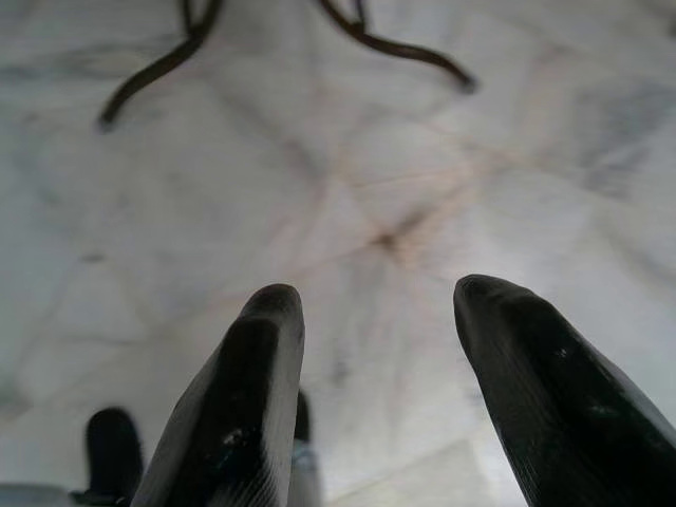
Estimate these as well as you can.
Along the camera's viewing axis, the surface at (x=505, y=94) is 79.6 cm out.
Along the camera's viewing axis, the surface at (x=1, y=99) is 80.1 cm out.
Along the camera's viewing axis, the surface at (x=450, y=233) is 72.0 cm out.
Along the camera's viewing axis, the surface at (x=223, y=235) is 74.1 cm out.
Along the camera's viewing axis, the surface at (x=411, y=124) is 78.0 cm out.
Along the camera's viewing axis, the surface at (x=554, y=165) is 77.8 cm out.
